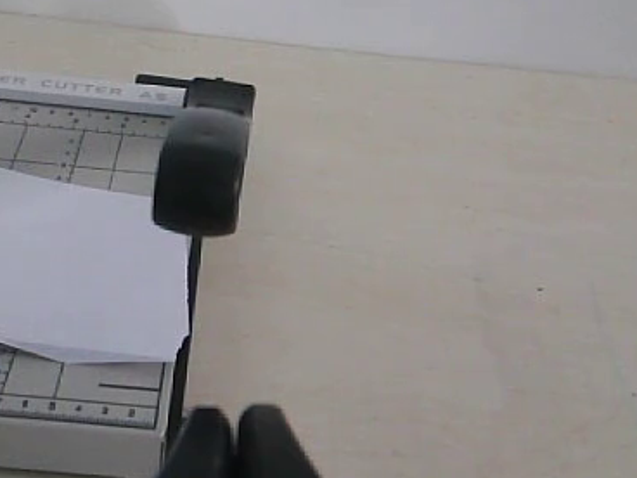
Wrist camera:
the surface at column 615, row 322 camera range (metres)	0.451
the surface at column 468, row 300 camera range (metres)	0.447
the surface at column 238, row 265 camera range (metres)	0.441
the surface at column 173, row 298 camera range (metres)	0.365
